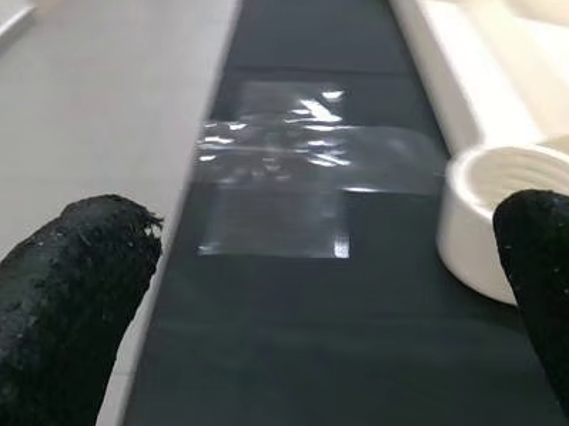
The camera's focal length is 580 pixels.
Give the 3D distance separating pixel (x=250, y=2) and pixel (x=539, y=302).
43.1 cm
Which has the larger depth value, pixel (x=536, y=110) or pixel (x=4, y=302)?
pixel (x=536, y=110)
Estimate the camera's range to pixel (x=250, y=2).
47.1 cm
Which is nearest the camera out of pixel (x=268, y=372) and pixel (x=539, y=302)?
pixel (x=539, y=302)
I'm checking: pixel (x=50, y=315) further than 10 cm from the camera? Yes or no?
no
